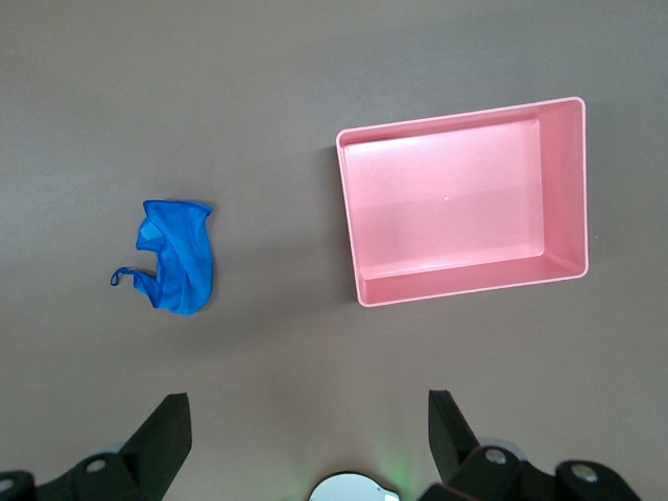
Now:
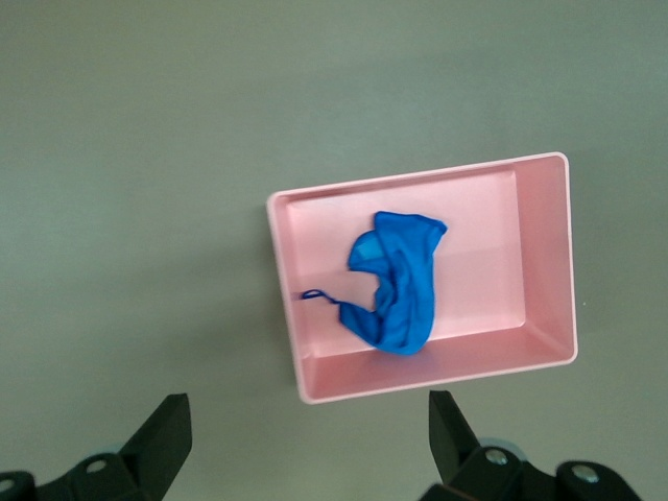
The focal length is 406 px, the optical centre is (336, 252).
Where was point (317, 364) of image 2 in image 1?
[366, 284]
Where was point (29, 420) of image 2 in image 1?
[127, 328]
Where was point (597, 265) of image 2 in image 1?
[608, 202]
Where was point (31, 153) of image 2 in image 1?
[132, 104]
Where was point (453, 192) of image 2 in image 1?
[484, 137]
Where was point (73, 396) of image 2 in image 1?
[162, 309]
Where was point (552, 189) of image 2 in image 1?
[570, 129]
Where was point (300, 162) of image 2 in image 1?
[354, 110]
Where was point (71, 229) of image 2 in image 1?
[163, 167]
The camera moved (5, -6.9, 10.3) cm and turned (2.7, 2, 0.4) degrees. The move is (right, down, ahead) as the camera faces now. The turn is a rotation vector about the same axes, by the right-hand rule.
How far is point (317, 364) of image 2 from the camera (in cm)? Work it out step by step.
Match in image 1: (366, 284)
Lens distortion: small
Without the rotation = (366, 284) rotated by (-2.7, -2, -0.4) degrees = (352, 303)
Disparity in y = 303 - 364 = -61 px
Pixels from centre = 303 - 252 = 51 px
Depth = (focal length * move down - pixels from centre * move ahead) / disparity = (406 * (-6.9) - 51 * 10.3) / (-61) = (-2801.4 - 525.3) / (-61) = -3326.7 / (-61) = 54.5 cm
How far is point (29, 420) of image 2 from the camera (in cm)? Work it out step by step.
Match in image 1: (127, 328)
Lens distortion: small
Without the rotation = (127, 328) rotated by (-2.7, -2, -0.4) degrees = (107, 351)
Disparity in x = 107 - 29 = 78 px
Pixels from centre = 107 - 336 = -229 px
Depth = (focal length * move right - pixels from centre * move ahead) / disparity = (406 * 5 - (-229) * 10.3) / 78 = (2030 - (-2358.7)) / 78 = 4388.7 / 78 = 56.3 cm
